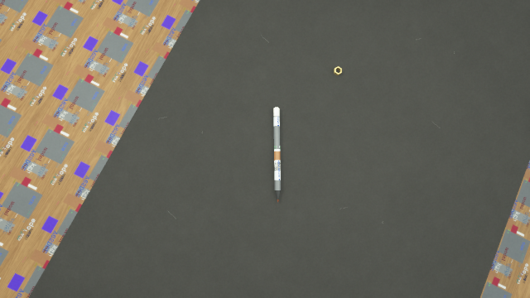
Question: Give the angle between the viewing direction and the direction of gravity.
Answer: ~7°

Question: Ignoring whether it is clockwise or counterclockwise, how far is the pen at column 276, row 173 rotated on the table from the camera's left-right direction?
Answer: ~89°

